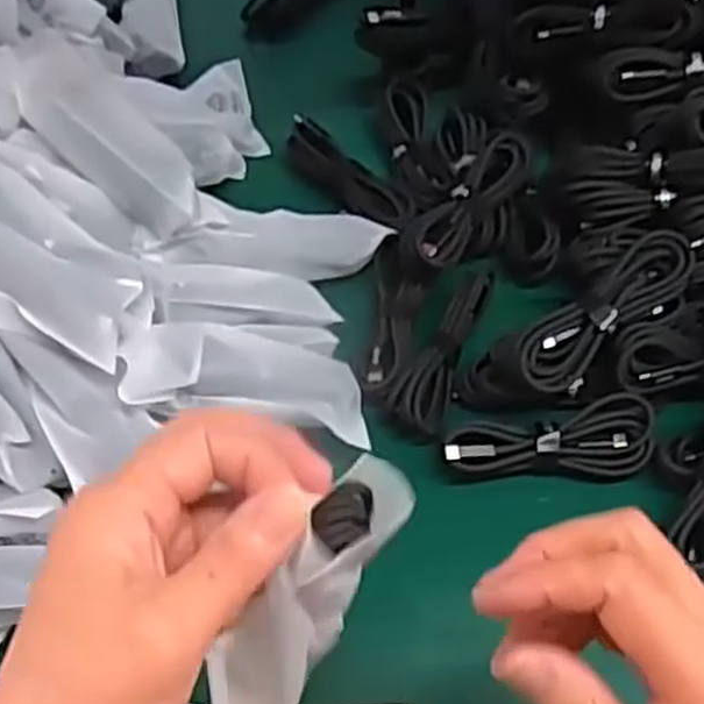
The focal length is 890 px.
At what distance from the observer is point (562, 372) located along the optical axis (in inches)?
18.59

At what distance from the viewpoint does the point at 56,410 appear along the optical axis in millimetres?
418

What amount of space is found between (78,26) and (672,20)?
14.65 inches

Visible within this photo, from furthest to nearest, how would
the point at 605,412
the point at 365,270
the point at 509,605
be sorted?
the point at 365,270 > the point at 605,412 > the point at 509,605

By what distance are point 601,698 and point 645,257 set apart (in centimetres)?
30.1

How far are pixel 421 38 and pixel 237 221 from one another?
0.22m

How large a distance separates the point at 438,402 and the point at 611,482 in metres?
0.10

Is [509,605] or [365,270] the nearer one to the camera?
[509,605]

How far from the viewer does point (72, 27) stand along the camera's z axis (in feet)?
2.10

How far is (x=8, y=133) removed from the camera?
20.69 inches

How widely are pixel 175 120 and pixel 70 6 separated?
12.5 cm

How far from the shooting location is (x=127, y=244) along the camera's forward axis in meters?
0.51

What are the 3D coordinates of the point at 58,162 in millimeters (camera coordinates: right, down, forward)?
(-161, -98, 519)

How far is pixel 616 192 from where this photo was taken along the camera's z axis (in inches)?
21.65

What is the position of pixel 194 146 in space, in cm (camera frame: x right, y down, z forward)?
(-9.8, -12.0, 59.2)

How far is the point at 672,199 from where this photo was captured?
544mm

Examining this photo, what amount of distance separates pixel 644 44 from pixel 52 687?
0.52 m

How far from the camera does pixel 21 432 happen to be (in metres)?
0.42

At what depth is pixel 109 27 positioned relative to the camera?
655mm

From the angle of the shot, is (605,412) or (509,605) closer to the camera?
(509,605)

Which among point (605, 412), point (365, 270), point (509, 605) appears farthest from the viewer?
point (365, 270)

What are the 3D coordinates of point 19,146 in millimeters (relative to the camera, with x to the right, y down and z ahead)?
(-181, -106, 516)
